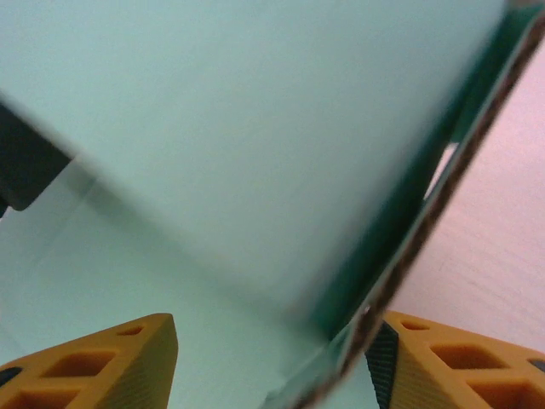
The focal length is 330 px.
Q1. How much distance separates the camera from pixel x=83, y=311? Report lengths in centimetres. Leave out the unit.
A1. 16.5

Q2. How much distance separates the camera from pixel x=501, y=199? Report lengths in centimetres. Leave out the unit.
A2. 11.3

Q3. How much distance separates the camera from pixel x=154, y=303? Report lengths in centimetres. Leave out the unit.
A3. 15.2

Q4. How much distance separates the camera from pixel x=148, y=382? Report lengths in centimetres. Leave out the unit.
A4. 7.5

Q5. How much distance separates the camera from pixel x=92, y=327? Report lengths in centimetres. Leave out the unit.
A5. 16.1

Q6. How much distance separates the camera from pixel x=77, y=218? Report lengths in centimetres. Leave out the unit.
A6. 17.6

